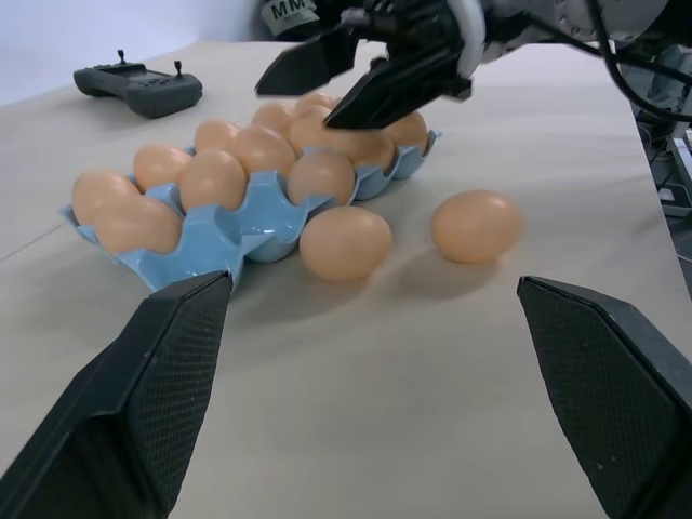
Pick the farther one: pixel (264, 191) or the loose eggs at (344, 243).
pixel (264, 191)

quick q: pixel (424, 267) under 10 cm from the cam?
no

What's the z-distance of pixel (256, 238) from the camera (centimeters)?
21.0 cm

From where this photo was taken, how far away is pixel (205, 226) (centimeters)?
22.4 cm

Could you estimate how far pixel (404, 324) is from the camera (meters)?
0.202 m

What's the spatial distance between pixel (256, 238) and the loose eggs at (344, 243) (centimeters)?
4.4 cm

